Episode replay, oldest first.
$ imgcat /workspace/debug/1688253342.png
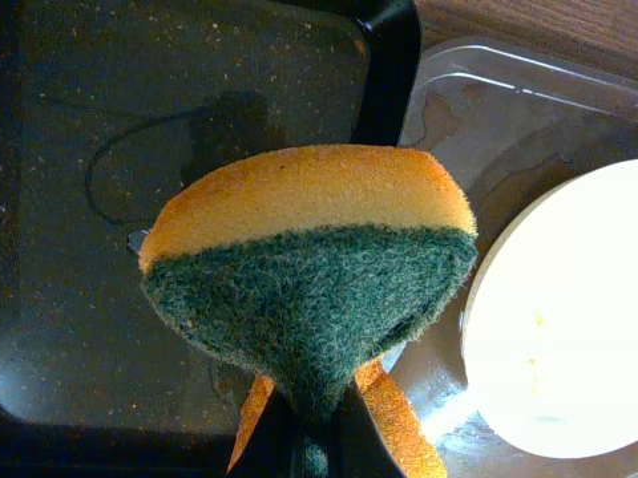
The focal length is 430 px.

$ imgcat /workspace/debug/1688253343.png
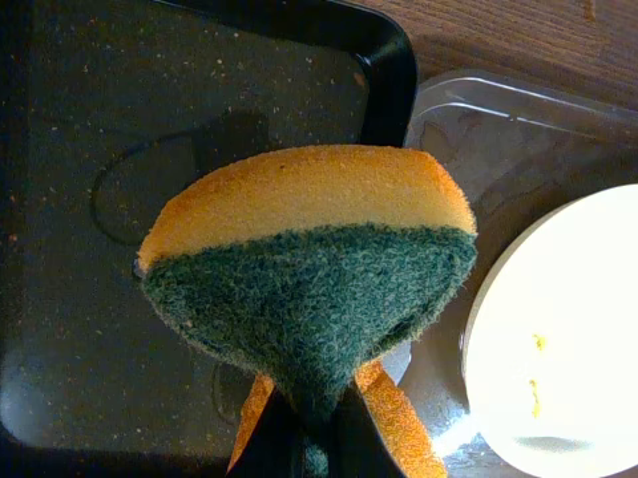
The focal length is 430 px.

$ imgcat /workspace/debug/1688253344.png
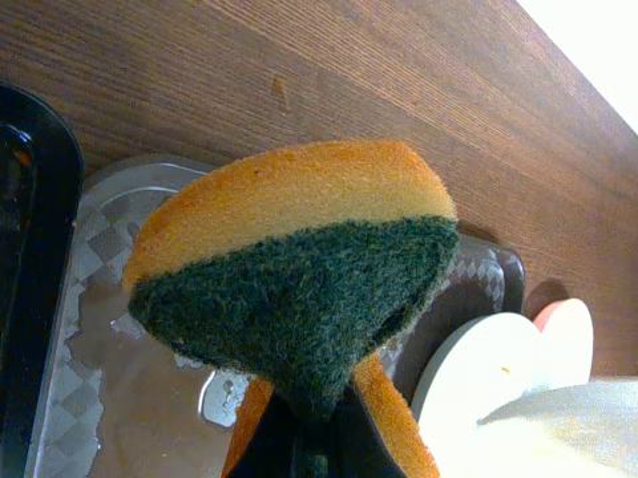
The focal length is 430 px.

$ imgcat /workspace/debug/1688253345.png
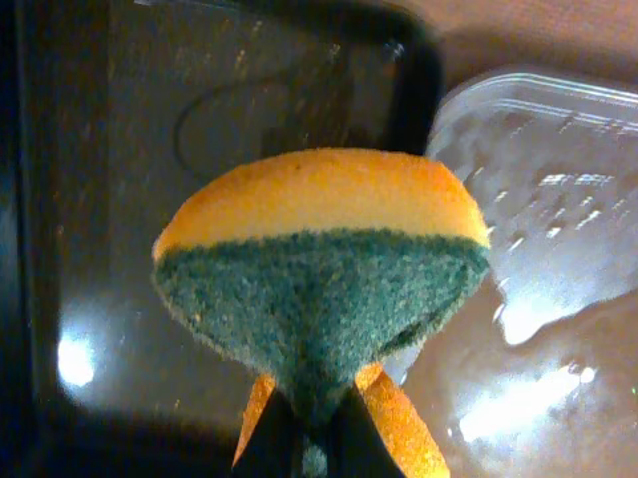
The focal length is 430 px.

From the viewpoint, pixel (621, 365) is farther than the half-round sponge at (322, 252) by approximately 175 mm.
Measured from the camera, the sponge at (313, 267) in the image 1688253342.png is 70 mm away.
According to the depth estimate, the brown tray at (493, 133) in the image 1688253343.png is 229 mm from the camera.
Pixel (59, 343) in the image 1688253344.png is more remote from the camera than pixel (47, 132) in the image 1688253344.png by 32 mm.
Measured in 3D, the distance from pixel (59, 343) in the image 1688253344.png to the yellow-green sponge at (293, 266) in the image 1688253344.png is 163 mm.
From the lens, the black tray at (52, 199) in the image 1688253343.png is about 200 mm away.
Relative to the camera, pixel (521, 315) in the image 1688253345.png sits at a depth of 235 mm.
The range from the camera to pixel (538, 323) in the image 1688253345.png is 236 mm.
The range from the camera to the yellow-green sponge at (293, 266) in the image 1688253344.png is 70 mm.
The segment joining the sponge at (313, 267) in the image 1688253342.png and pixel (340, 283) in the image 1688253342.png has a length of 6 mm.
